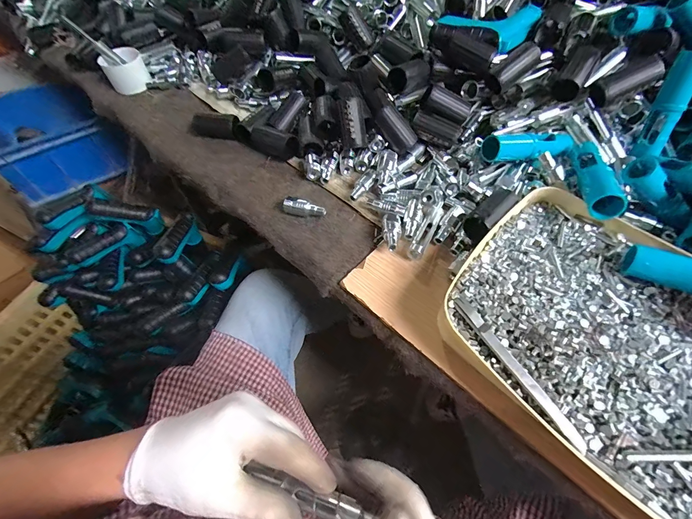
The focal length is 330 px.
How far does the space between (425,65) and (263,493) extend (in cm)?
51.9

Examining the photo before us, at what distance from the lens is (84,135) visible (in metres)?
0.770

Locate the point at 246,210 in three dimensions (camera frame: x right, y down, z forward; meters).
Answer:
(-0.139, -0.068, 0.465)

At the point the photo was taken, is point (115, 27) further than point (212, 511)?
Yes

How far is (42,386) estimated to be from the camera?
745mm

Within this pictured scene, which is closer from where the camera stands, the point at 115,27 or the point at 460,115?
the point at 460,115

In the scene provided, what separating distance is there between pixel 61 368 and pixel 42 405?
87mm

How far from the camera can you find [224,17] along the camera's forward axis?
536mm

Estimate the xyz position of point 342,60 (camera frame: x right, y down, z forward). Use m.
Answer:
(-0.006, -0.326, 0.546)

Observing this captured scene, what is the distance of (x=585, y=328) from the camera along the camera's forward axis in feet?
0.954

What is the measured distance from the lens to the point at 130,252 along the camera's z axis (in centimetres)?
66.2

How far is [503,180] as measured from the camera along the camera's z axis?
0.399m

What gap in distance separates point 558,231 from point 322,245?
26.8 cm

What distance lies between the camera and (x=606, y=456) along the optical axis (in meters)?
0.243

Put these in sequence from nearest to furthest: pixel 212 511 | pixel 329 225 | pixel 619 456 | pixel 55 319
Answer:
pixel 212 511
pixel 619 456
pixel 329 225
pixel 55 319

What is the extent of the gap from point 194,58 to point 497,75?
495 mm

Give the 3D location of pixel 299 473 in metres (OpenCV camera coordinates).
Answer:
(-0.032, 0.146, 0.228)

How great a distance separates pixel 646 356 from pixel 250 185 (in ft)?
1.576

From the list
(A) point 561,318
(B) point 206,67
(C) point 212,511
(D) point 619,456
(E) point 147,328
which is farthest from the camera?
(E) point 147,328

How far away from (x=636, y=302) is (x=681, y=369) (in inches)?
2.42

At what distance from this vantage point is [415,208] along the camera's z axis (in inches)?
15.80

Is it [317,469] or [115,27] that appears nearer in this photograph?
[317,469]

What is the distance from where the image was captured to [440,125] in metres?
0.456
